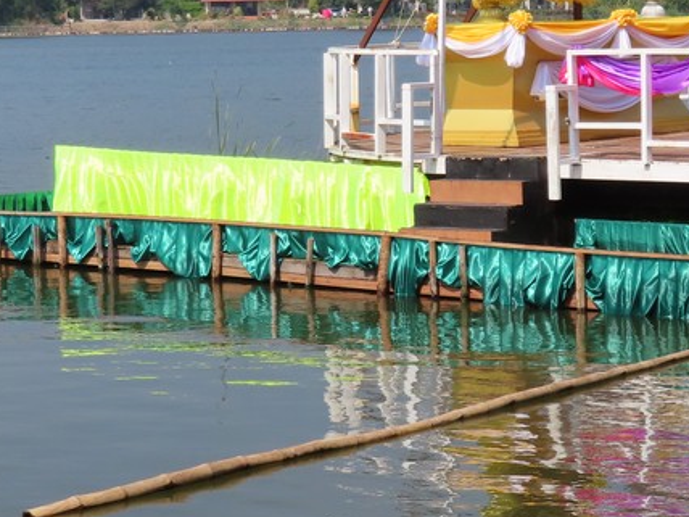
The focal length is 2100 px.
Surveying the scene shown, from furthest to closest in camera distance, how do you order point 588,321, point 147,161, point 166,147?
point 166,147 > point 147,161 > point 588,321

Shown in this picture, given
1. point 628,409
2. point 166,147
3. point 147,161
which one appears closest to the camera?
point 628,409

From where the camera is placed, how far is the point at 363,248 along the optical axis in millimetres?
25681

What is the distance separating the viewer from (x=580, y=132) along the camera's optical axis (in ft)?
90.8

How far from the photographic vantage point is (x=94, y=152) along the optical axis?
2960 centimetres

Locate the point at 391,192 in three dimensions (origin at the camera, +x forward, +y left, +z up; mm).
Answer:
(26013, -590, 820)

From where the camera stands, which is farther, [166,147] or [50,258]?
[166,147]

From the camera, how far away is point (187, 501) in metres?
15.8

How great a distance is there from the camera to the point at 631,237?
983 inches

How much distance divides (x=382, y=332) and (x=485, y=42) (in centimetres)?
454

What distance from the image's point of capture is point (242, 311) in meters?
25.5

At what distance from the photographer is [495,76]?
88.2 ft

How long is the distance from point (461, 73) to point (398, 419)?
8.99m

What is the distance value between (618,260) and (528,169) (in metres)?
2.21

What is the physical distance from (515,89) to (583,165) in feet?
7.90

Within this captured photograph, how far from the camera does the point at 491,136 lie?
2689cm

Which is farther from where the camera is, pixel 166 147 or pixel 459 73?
pixel 166 147

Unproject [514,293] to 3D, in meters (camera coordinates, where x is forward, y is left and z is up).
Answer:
(24.36, -1.97, -0.41)

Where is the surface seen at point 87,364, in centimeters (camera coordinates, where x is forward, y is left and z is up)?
(2253, 275, -114)

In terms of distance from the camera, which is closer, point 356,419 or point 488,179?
point 356,419

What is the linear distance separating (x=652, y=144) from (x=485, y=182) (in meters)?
2.24

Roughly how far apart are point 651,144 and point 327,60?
6.81 m

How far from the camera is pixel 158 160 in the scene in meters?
29.0
